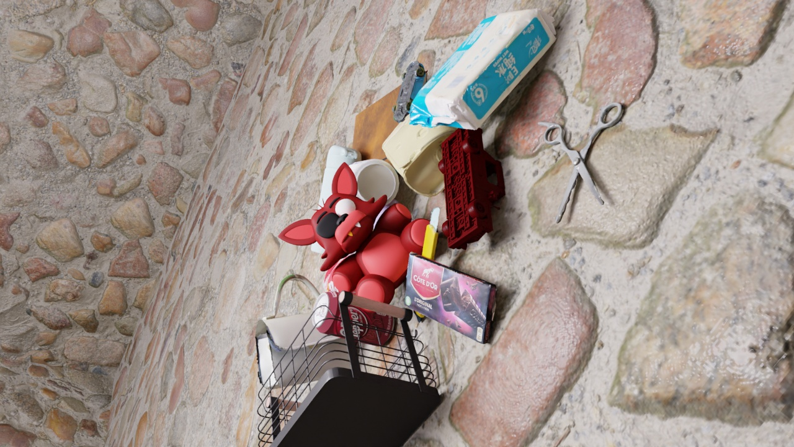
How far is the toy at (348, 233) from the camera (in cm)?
83.2
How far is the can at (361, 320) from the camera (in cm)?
84.9
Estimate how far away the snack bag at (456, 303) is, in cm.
71.6
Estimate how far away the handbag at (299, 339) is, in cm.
90.1
